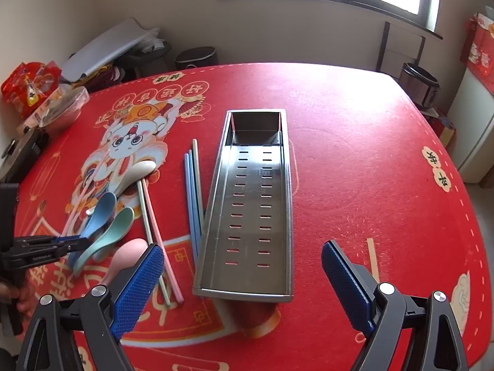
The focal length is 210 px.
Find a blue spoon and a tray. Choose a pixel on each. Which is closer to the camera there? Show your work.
Blue spoon: pixel (102, 213), depth ≈ 27.4 cm
Tray: pixel (210, 223), depth ≈ 23.0 cm
Depths: 23.0 < 27.4
Closer to the camera: tray
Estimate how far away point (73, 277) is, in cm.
23.3
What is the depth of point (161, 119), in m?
0.417
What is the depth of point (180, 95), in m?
0.466
